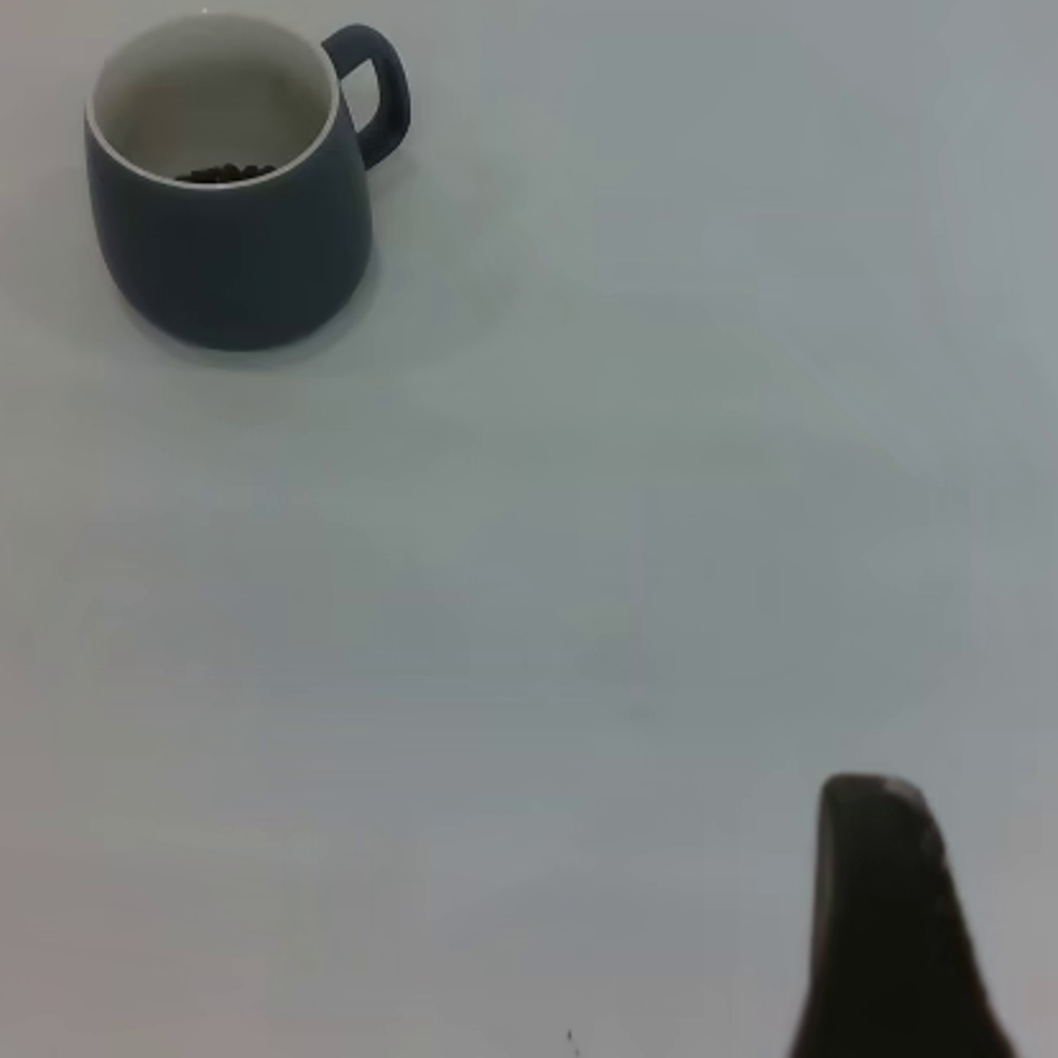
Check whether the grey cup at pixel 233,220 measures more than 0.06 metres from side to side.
yes
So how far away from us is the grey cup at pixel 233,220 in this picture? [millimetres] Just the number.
465
